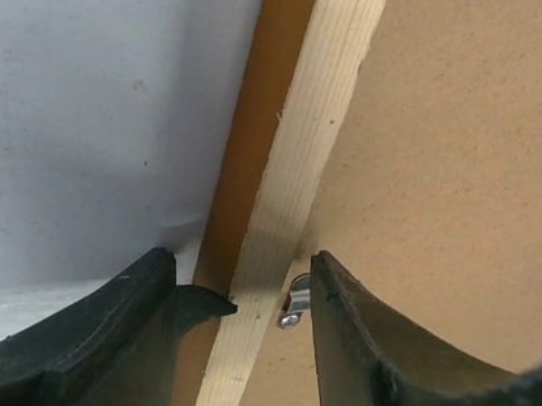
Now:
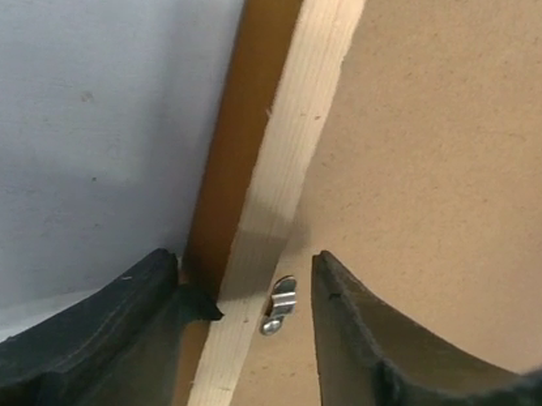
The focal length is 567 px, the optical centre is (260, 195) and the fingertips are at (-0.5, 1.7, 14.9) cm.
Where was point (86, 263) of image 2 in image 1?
[139, 242]
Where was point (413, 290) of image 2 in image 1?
[443, 290]
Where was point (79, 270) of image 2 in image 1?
[131, 249]
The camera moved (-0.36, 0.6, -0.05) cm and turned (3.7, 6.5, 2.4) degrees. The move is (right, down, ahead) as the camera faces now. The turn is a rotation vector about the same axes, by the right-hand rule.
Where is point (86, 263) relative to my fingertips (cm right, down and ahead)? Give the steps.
In image 1: (139, 242)
Lens distortion: small
Without the rotation = (139, 242) rotated by (-3.7, -6.5, -2.4) degrees = (71, 288)
Parallax in y = 288 − 263 = 25 px
Pixels from centre = 288 − 195 = 93 px
Depth = (focal length × move down − pixels from centre × move ahead) ÷ parallax = (567 × 0.6 − 93 × (-0.05)) ÷ 25 = (340.2 − (-4.65)) ÷ 25 = 344.85 ÷ 25 = 13.8 cm
Right of the camera = (x − centre x) × depth ÷ focal length = (86 − 260) × 13.8 ÷ 567 = -4.2 cm
Down from the camera = (y − centre y) × depth ÷ focal length = (263 − 195) × 13.8 ÷ 567 = 1.7 cm
Offset = (right, down, depth) − fingertips = (-4.2, 1.7, 13.8) − (-0.5, 1.7, 14.9) = (-3.7, 0.0, -1.1) cm
Between the fingers? maybe
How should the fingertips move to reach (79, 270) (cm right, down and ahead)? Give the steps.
In image 1: (131, 249)
Lens distortion: small
Without the rotation = (131, 249) rotated by (-3.7, -6.5, -2.4) degrees = (63, 296)
Parallax in y = 296 − 270 = 26 px
Pixels from centre = 296 − 195 = 101 px
Depth = (focal length × move down − pixels from centre × move ahead) ÷ parallax = (567 × 0.6 − 101 × (-0.05)) ÷ 26 = (340.2 − (-5.05)) ÷ 26 = 345.25 ÷ 26 = 13.3 cm
Right of the camera = (x − centre x) × depth ÷ focal length = (79 − 260) × 13.3 ÷ 567 = -4.2 cm
Down from the camera = (y − centre y) × depth ÷ focal length = (270 − 195) × 13.3 ÷ 567 = 1.8 cm
Offset = (right, down, depth) − fingertips = (-4.2, 1.8, 13.3) − (-0.5, 1.7, 14.9) = (-3.7, 0.1, -1.6) cm
Between the fingers? maybe
